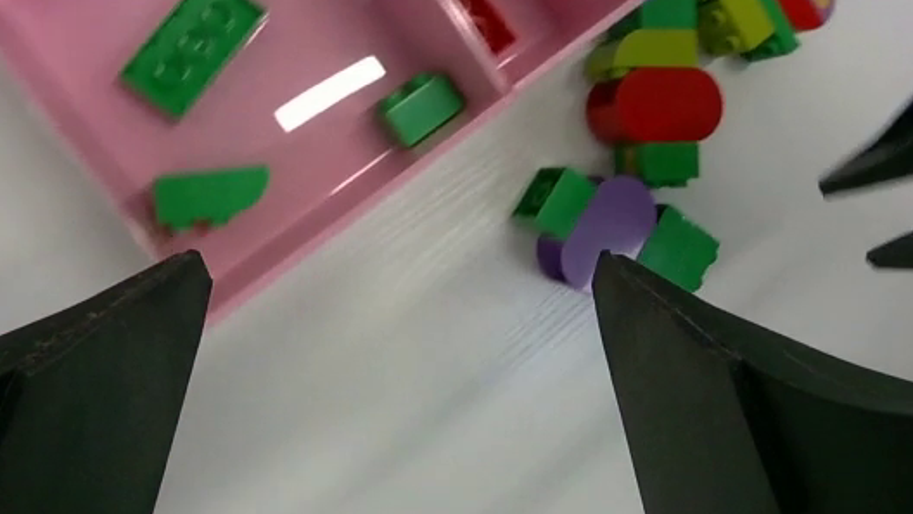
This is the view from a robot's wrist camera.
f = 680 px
(1) If the gripper is at the image centre, which way, right or left, must it move in the image to get away from the green brick at column 682, row 251?
Solution: left
(2) A vertical partition drawn in the image halfway between the green brick at column 682, row 251 and the lime-green lego at column 208, row 198 splits the picture in two. Which part holds the lime-green lego at column 208, row 198: right or left?
Solution: left
(3) Should the camera pan left to bring the green block at column 208, row 26 to the centre of the shot?
Solution: yes
(4) If the goal is to get the lime-green lego at column 208, row 198 nearer the photo's vertical midline, should I tap its left or right side?
Solution: left
